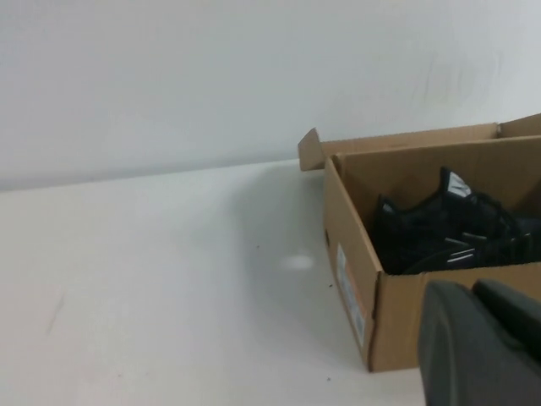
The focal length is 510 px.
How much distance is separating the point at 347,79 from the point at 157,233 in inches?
14.96

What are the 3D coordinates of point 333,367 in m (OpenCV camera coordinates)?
(0.065, 0.151, 0.509)

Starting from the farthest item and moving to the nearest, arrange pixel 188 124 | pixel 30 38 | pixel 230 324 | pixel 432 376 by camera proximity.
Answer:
pixel 188 124, pixel 30 38, pixel 230 324, pixel 432 376

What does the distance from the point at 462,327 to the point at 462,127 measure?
0.821 metres

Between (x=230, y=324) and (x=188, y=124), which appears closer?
(x=230, y=324)

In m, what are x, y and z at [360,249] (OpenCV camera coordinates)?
(0.088, 0.034, 0.484)

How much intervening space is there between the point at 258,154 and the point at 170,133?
0.150 metres

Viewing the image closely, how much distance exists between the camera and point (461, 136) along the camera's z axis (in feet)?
2.741

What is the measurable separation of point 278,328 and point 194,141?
38.7 cm

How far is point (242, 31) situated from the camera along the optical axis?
2.407 ft

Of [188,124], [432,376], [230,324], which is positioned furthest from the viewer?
[188,124]

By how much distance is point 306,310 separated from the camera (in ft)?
1.880

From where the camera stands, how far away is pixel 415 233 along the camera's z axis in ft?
1.837

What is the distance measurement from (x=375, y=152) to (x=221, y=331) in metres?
0.267

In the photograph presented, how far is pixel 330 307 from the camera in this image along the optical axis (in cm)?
57.6

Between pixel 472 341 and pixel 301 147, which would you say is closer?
pixel 472 341

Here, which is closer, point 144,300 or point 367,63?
point 144,300

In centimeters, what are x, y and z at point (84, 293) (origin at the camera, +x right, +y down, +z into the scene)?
(-21.9, 9.4, 61.8)

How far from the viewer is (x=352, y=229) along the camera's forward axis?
1.686 ft

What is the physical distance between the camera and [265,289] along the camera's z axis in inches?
23.81

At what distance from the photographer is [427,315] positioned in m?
0.104

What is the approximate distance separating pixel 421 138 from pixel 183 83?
0.385 m

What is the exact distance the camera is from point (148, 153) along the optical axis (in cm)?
82.4
